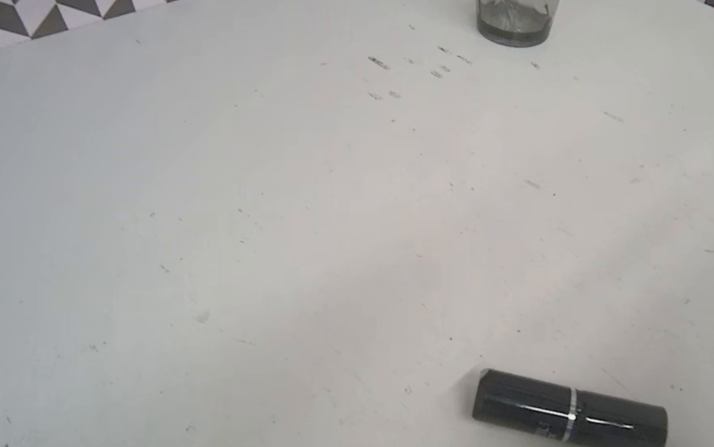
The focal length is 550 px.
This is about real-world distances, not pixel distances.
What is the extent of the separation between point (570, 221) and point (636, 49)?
8.67 inches

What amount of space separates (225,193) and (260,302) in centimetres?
7.8

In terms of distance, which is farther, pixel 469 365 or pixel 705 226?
pixel 705 226

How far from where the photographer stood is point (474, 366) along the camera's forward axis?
0.23 meters

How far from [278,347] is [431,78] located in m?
0.23

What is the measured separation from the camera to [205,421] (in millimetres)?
224

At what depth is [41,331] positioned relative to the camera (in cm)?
26.3

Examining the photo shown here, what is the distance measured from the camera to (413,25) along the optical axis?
45.7 centimetres

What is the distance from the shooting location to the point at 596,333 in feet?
0.78

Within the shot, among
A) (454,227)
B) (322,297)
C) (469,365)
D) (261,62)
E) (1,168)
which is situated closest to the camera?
(469,365)

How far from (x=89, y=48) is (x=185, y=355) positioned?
0.27 meters

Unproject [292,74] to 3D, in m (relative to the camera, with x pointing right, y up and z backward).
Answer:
(-0.038, 0.093, -0.406)

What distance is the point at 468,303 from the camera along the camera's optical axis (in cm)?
25.6

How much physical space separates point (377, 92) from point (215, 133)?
0.355ft

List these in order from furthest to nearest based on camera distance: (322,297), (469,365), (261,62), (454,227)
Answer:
(261,62)
(454,227)
(322,297)
(469,365)

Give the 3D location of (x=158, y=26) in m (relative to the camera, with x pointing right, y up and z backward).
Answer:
(-0.138, 0.131, -0.458)

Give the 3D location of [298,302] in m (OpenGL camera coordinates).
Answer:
(-0.024, -0.037, -0.263)

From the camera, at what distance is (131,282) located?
0.28m

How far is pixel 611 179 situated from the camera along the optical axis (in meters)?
0.32

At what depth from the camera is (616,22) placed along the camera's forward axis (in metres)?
0.46

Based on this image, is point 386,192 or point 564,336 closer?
point 564,336

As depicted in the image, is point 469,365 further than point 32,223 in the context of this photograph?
No

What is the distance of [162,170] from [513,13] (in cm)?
27.0
